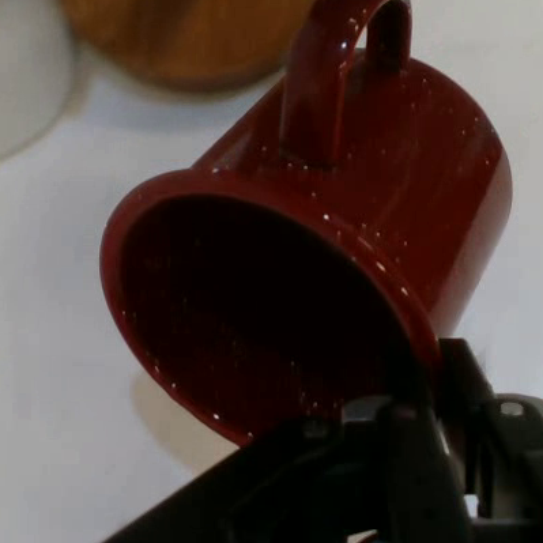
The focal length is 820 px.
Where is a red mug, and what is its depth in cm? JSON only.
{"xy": [395, 233], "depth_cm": 17.0}
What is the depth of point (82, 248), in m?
0.383
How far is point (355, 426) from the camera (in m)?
0.137
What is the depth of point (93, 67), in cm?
41.0
